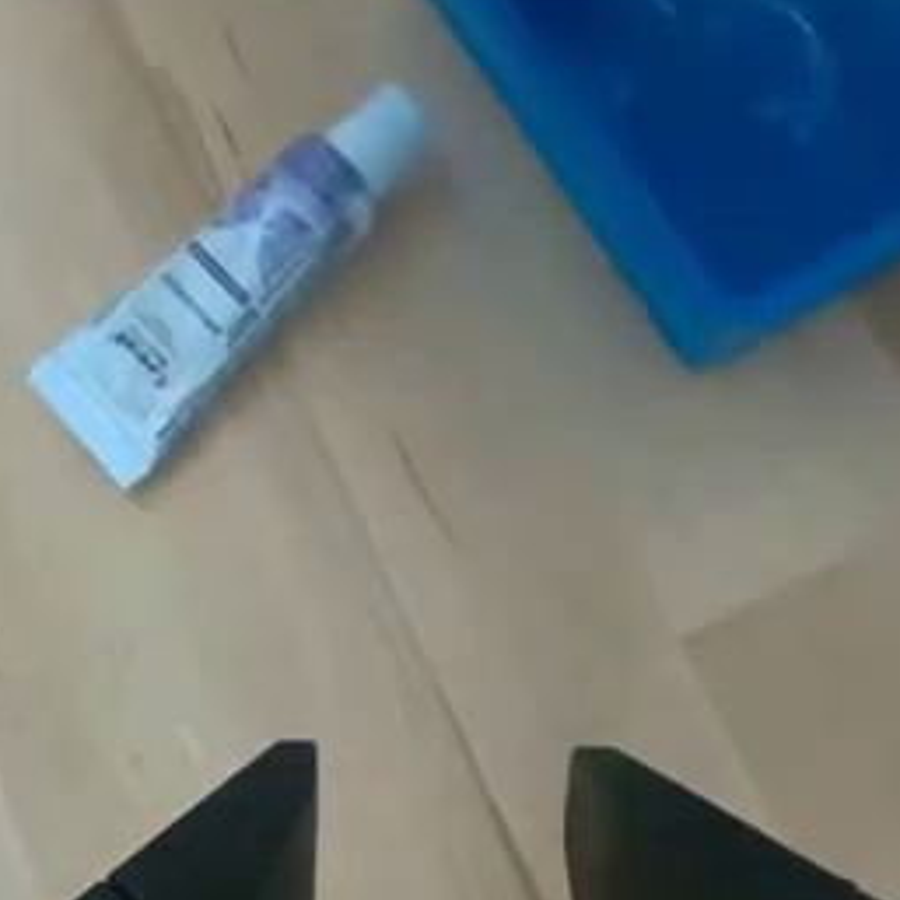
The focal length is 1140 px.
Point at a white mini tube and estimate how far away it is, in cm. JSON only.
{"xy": [131, 379], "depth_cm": 24.3}
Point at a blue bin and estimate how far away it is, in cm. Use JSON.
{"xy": [775, 127], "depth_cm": 23.9}
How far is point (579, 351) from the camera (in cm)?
24.0
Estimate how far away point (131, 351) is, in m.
0.243
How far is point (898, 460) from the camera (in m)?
0.224
